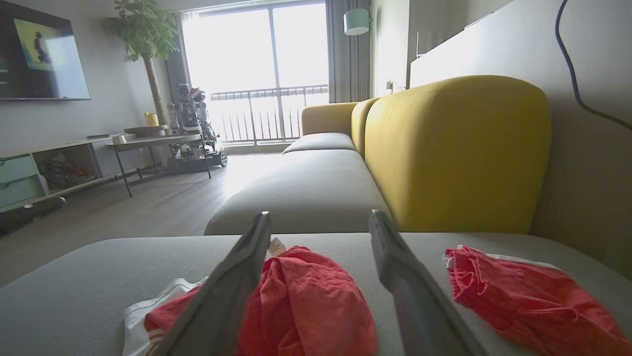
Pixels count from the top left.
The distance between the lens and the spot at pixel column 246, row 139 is 3.8 metres.
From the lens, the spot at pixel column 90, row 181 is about 2.0 metres away.
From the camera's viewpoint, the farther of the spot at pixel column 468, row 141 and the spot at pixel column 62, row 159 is the spot at pixel column 62, row 159.
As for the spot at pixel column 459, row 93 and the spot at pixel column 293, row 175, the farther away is the spot at pixel column 293, row 175.
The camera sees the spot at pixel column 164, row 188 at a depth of 2.2 metres.
